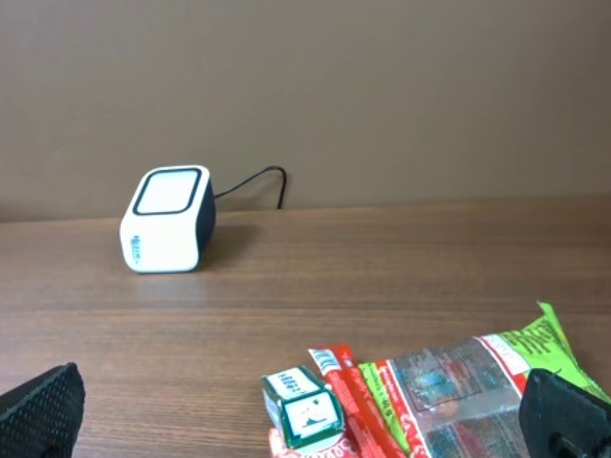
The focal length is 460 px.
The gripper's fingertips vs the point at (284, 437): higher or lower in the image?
Higher

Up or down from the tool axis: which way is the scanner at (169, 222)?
Down

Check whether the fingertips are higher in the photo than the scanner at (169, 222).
No

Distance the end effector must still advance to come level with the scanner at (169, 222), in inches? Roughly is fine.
15 inches

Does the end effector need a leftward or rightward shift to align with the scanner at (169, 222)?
Left

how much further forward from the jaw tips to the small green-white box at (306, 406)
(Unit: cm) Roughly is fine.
13 centimeters

